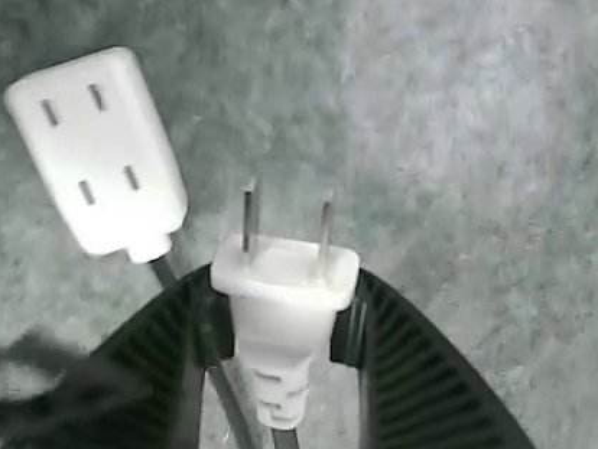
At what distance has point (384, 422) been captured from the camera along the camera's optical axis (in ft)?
0.308

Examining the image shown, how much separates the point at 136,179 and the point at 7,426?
0.339 ft

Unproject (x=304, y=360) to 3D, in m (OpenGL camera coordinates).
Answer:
(0.001, -0.026, -0.130)

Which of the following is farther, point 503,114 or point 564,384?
point 564,384

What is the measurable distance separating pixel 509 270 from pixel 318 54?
9.8 centimetres

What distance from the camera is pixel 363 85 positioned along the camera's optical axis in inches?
7.60

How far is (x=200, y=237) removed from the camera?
204 millimetres

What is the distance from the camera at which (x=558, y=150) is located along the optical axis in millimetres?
208

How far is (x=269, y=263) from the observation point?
124mm

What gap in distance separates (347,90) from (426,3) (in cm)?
3.4

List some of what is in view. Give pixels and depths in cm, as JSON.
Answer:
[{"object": "white two-prong plug", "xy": [282, 286], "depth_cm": 12.1}, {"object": "white outlet socket", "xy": [101, 169], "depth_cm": 17.3}]

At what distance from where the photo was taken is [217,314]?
119mm

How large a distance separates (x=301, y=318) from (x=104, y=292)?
0.105 meters

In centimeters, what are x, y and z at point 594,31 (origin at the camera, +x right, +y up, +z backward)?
(8.9, 5.9, -19.5)

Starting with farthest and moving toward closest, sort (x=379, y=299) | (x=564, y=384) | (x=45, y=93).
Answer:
(x=564, y=384), (x=45, y=93), (x=379, y=299)

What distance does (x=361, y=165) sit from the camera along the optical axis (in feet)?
0.663

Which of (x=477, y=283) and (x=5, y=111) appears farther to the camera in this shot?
(x=477, y=283)

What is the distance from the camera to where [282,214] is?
0.673 ft
